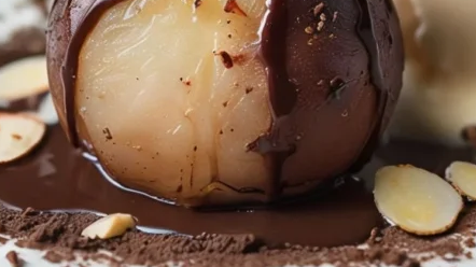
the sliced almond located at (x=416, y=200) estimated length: 0.7 inches
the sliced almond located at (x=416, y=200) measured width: 0.5 inches
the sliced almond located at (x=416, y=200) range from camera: 15.3 inches
